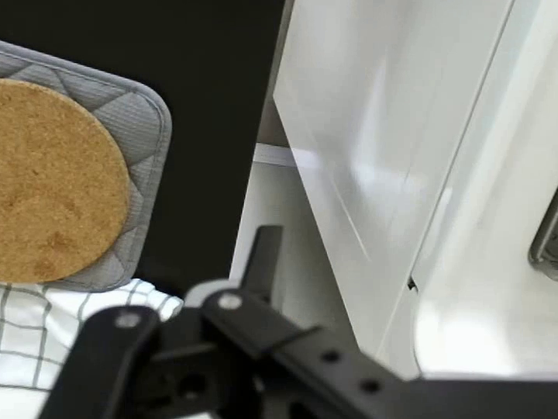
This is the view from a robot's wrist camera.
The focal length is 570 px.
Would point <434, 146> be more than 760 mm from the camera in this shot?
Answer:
no
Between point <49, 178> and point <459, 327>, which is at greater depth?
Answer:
point <49, 178>
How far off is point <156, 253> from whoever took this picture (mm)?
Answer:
560 mm
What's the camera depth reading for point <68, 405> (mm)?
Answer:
90 mm
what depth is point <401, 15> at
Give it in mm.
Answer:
523 mm
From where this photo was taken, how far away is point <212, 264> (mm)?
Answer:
576 mm
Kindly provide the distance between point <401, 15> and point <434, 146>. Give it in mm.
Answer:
164 mm
